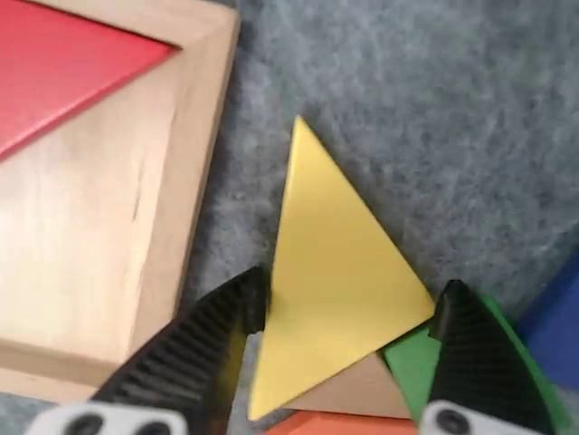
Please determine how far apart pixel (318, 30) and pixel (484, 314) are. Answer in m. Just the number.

0.079

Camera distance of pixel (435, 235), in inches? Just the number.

4.6

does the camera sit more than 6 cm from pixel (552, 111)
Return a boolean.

True

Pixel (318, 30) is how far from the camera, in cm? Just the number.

9.7

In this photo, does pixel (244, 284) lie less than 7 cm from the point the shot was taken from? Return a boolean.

False

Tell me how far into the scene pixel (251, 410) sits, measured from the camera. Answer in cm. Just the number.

12.8

